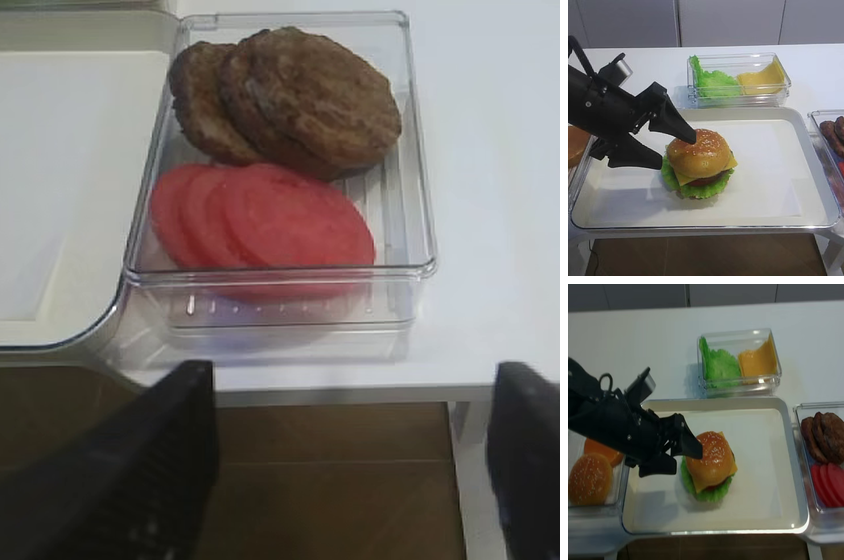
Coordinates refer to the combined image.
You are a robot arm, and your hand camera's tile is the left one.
Query: How much space is there between your fingertips and the box near (386,210)?
(a) 15.3 centimetres
(b) 24.1 centimetres
(c) 9.6 centimetres
Result: b
